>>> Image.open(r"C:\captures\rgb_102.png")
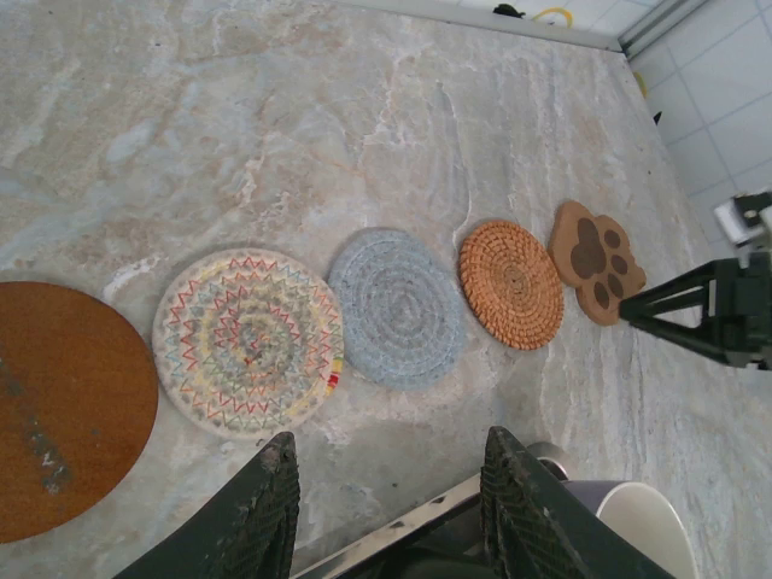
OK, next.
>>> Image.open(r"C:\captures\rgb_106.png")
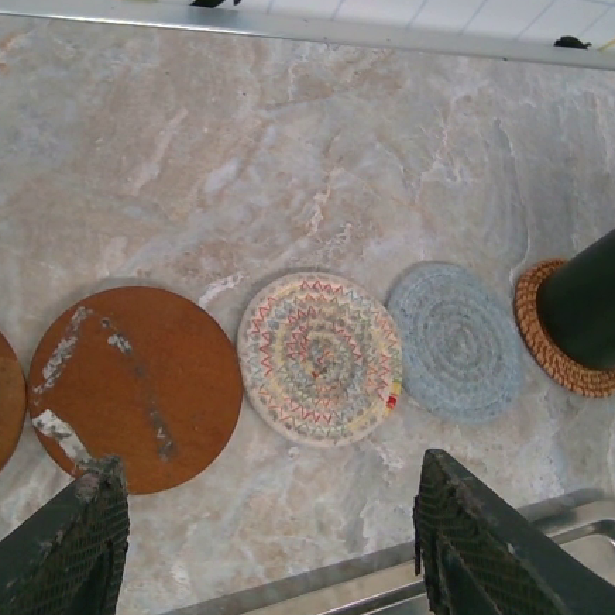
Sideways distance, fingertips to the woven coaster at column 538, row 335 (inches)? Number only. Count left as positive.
-7.5
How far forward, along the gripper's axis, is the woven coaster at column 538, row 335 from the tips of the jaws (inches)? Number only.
10.4
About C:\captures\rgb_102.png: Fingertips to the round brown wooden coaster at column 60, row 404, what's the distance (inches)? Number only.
7.2
